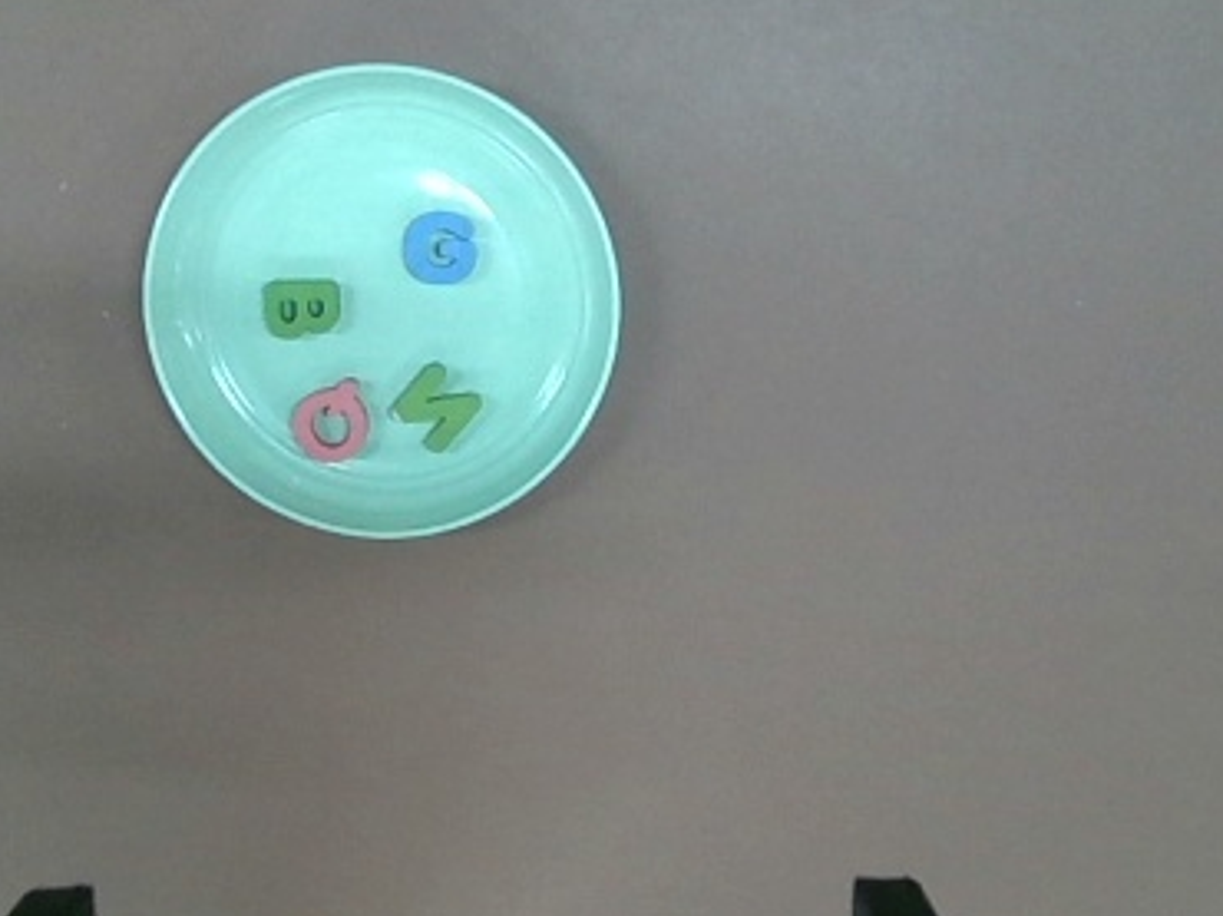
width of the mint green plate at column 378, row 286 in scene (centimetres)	19.9
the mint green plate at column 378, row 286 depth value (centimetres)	55.4
